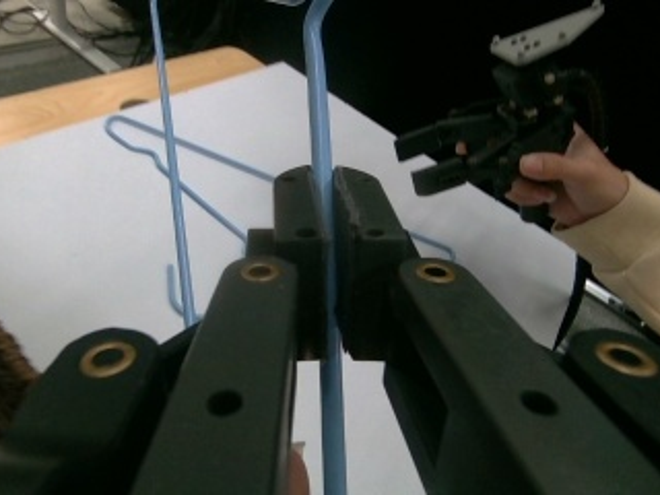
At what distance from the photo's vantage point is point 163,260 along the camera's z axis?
361 millimetres

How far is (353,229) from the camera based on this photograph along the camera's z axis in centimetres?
9.1

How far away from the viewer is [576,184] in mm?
366

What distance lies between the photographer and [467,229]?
0.53 metres

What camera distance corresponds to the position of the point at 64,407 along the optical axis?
5.2 cm

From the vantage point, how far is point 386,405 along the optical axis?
34.3 cm

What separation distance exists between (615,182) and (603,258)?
0.227ft

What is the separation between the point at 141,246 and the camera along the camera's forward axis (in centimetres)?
36.2

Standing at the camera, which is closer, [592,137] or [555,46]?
[555,46]

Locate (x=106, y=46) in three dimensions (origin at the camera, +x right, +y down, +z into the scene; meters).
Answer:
(-0.916, -0.823, 1.757)

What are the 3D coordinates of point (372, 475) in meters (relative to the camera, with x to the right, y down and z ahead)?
(0.028, 0.153, 0.303)

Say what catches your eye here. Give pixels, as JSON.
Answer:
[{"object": "wire", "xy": [320, 93]}]

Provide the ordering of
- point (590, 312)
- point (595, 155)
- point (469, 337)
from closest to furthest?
point (469, 337), point (595, 155), point (590, 312)

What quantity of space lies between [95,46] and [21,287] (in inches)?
70.82

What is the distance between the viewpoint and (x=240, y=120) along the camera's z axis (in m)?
0.54

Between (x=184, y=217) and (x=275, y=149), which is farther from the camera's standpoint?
(x=275, y=149)

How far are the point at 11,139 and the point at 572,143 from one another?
50.6 centimetres

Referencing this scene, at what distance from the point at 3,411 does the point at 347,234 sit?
0.27 meters
